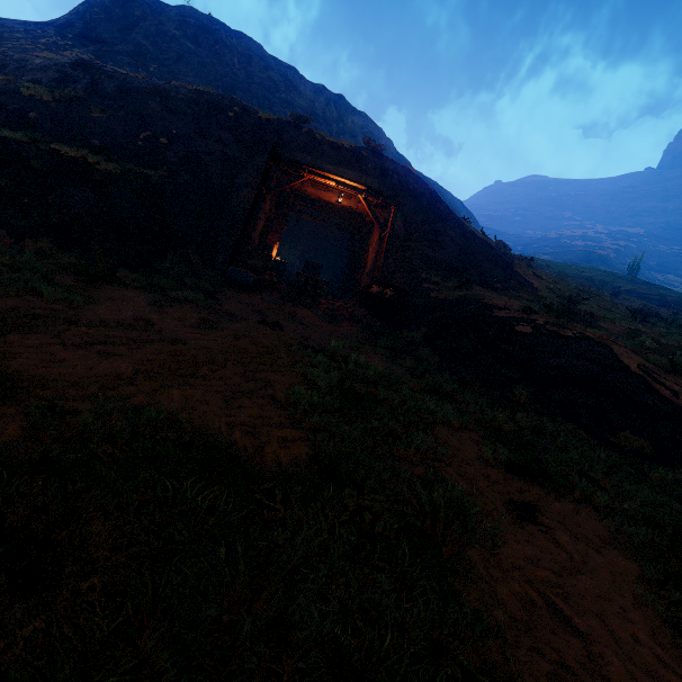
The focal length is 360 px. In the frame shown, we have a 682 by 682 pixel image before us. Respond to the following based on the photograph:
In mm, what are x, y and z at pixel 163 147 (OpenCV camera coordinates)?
(-7031, -7665, 14247)

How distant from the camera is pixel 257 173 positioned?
14.8m

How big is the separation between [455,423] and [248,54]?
4545 cm

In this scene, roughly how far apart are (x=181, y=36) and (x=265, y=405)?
44.0 m

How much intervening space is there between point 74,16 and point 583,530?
49.7m

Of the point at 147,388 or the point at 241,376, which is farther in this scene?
the point at 241,376

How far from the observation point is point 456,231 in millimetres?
16929

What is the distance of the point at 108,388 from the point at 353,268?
50.3 feet

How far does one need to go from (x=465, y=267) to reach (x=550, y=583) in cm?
1488

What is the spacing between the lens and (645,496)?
4616 mm

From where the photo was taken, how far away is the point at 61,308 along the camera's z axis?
17.4 feet

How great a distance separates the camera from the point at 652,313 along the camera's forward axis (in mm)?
22470

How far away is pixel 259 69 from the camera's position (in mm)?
37146

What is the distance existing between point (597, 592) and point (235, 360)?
475cm

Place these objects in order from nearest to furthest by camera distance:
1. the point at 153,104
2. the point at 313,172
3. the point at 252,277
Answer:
the point at 252,277 < the point at 313,172 < the point at 153,104

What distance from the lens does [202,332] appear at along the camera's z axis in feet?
20.9

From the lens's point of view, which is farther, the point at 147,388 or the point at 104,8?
the point at 104,8

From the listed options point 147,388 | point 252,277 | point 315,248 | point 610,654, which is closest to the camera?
point 610,654

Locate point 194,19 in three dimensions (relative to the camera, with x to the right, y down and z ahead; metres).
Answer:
(-14.41, -31.53, 35.03)

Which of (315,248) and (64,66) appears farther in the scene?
(315,248)

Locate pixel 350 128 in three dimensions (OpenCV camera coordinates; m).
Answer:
(1.22, -27.26, 45.85)

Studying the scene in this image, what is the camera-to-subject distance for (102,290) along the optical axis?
7.02 metres

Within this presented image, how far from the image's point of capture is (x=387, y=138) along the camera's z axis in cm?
5215
